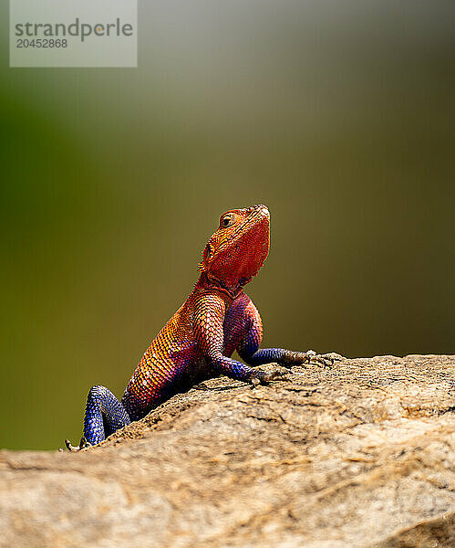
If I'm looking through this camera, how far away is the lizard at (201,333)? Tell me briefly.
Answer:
The lizard at (201,333) is at a depth of 13.9 in.
